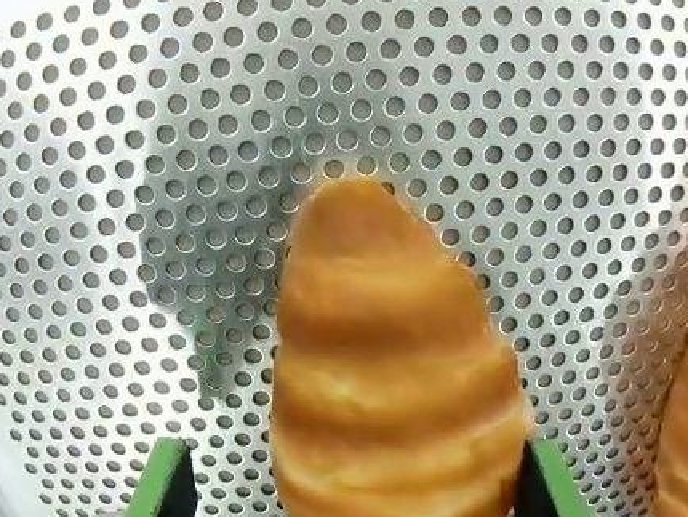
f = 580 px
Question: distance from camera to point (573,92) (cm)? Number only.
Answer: 14

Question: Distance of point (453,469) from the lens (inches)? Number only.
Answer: 5

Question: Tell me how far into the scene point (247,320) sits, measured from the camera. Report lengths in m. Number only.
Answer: 0.15

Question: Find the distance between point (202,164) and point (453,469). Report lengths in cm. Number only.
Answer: 9

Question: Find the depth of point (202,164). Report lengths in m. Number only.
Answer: 0.14

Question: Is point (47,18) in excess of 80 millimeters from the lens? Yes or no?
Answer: Yes

